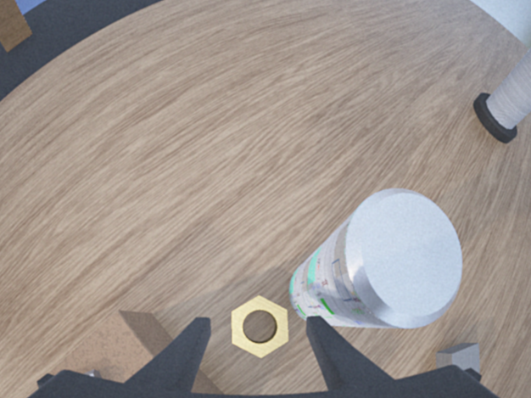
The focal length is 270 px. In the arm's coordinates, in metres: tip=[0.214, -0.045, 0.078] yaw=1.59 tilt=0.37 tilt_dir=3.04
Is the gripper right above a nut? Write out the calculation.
Nut: at (264, 346)
Spot straight below the gripper: (253, 321)
Error right in the picture ~ 0.008 m
Error up in the picture ~ -0.017 m
Picture right, in the arm's axes = (cos(yaw), sin(yaw)) = (cos(1.59), sin(1.59)) = (-0.019, 1.000)
Picture up, in the arm's axes = (-sin(yaw), cos(yaw)) = (-1.000, -0.019)
Move = error right * picture right + error up * picture up = 0.008 * (-0.019, 1.000) + (-0.017) * (-1.000, -0.019) = (0.017, 0.008) m
New position = tip + move = (0.214, -0.045) + (0.017, 0.008) = (0.231, -0.037) m
Length of the move = sqrt(0.017**2 + 0.008**2) = 0.019 m
Lined up (within 0.02 m)? 0.019 < 0.02, so yes
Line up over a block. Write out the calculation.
Block: at (460, 356)
Spot straight below the gripper: (253, 321)
Error right in the picture ~ 0.175 m
Error up in the picture ~ -0.051 m
Picture right, in the arm's axes = (cos(yaw), sin(yaw)) = (cos(1.59), sin(1.59)) = (-0.019, 1.000)
Picture up, in the arm's axes = (-sin(yaw), cos(yaw)) = (-1.000, -0.019)
Move = error right * picture right + error up * picture up = 0.175 * (-0.019, 1.000) + (-0.051) * (-1.000, -0.019) = (0.048, 0.176) m
New position = tip + move = (0.214, -0.045) + (0.048, 0.176) = (0.262, 0.131) m
Length of the move = sqrt(0.048**2 + 0.176**2) = 0.182 m
Lined up to begin with (within 0.02 m)? 0.182 >= 0.02, so no
